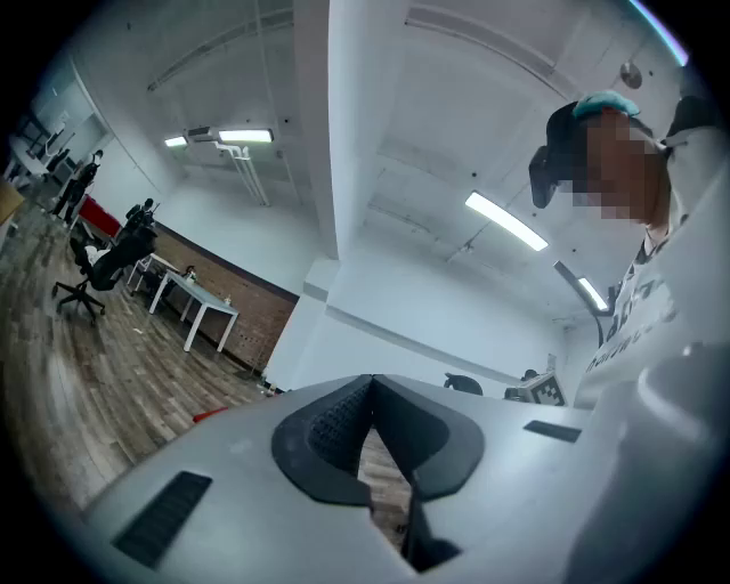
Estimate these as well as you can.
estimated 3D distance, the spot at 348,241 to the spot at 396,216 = 0.9 meters
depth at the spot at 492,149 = 1.4 meters
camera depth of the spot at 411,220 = 2.6 meters
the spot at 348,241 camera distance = 2.6 meters
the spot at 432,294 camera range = 2.7 meters
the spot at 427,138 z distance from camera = 1.6 meters
